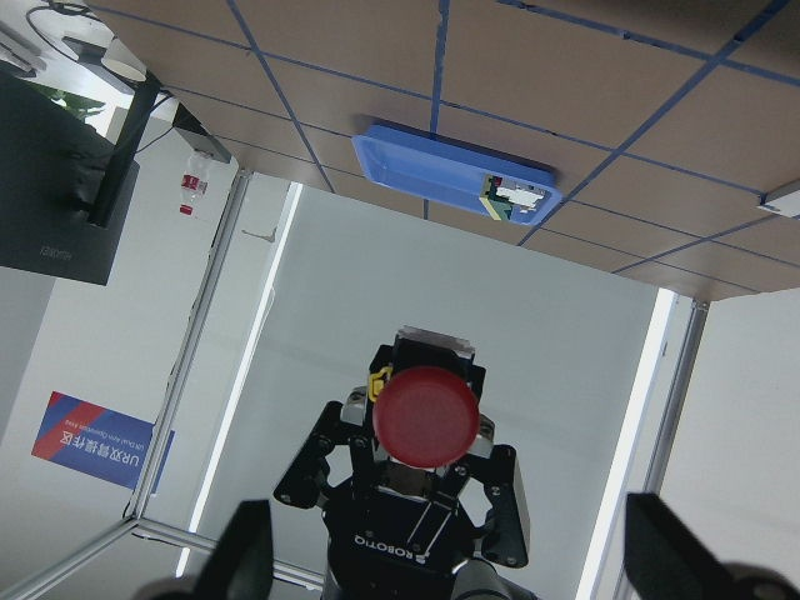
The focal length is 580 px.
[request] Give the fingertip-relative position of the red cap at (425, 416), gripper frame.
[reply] left 0.003 m, up 0.008 m and forward 0.057 m
